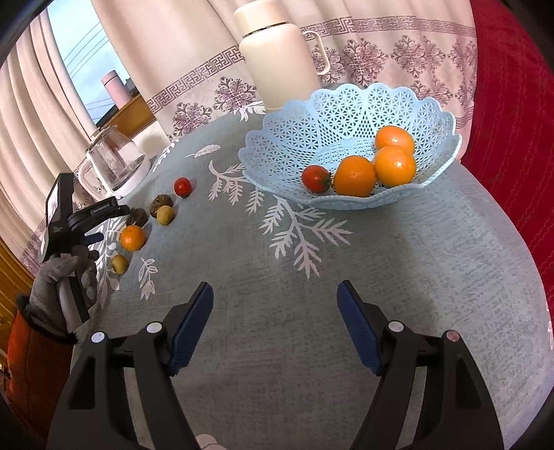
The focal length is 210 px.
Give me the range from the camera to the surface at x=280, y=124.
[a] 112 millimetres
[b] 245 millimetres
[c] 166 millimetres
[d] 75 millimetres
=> [b]
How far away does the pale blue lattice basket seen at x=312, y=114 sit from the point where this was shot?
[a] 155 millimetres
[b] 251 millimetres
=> [b]
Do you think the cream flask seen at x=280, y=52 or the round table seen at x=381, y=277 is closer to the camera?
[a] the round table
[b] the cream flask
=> [a]
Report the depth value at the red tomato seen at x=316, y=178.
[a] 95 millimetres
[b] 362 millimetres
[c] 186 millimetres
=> [c]
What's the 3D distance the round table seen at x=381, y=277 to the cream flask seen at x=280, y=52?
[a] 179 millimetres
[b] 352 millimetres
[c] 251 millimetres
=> [b]
